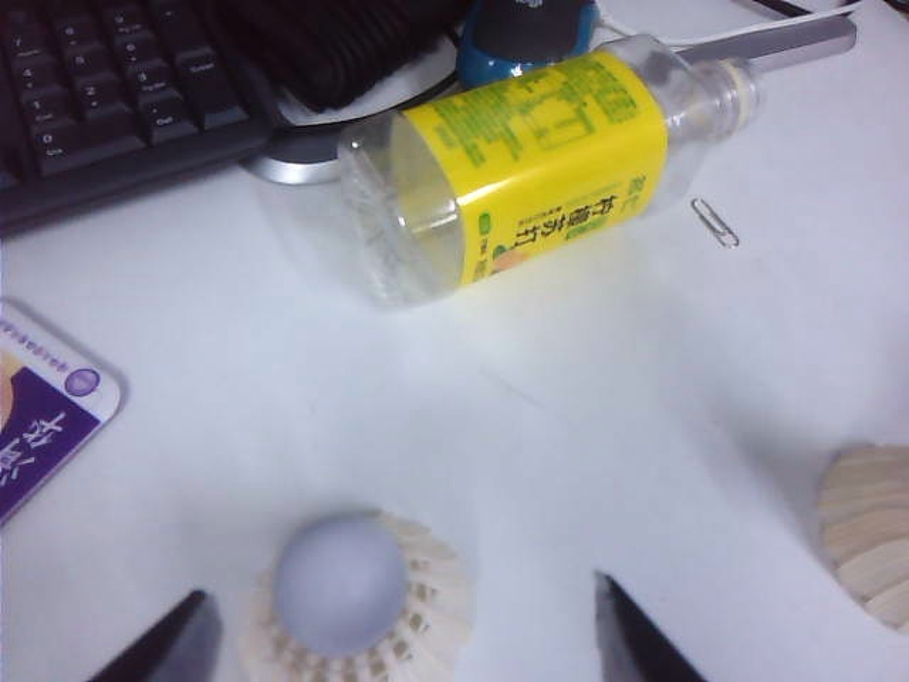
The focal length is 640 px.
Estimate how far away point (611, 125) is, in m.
0.221
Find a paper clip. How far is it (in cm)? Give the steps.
Pixel: (715, 223)
Opposite edges: (692, 199), (735, 246)
Apparent size = sqrt((735 - 692)^2 + (246 - 199)^2) = 64 px
Actual size: about 2.8 cm
Depth = focal length * actual size / apparent size = 640 * 2.8 / 64 = 28.0 cm
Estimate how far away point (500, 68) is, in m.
0.265
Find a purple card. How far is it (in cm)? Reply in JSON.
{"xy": [58, 398], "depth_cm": 21.1}
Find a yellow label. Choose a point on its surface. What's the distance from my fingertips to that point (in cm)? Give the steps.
Where the fingertips would meet: at (403, 601), depth: about 9.5 cm
Yellow label: at (550, 155), depth: about 21.3 cm
Forward = object depth - fingertip depth = 21.3 - 9.5 = 11.8 cm
Right of the fingertips: about 3.7 cm
Down from the fingertips: about -10.0 cm
Total distance = sqrt(forward^2 + right^2 + down^2) = sqrt(11.8^2 + 3.7^2 + (-10.0)^2) = 15.9 cm
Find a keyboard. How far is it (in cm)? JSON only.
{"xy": [128, 95], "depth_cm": 24.8}
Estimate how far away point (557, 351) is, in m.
0.242
